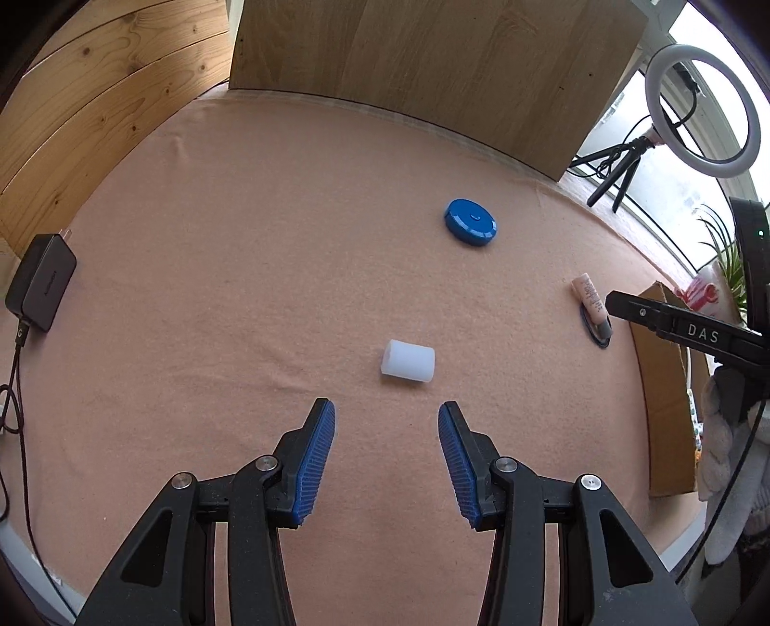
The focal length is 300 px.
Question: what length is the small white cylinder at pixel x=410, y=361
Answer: 3 centimetres

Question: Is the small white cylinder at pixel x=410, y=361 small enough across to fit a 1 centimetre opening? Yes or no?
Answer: No

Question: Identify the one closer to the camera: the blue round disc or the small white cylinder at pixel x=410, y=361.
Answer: The small white cylinder

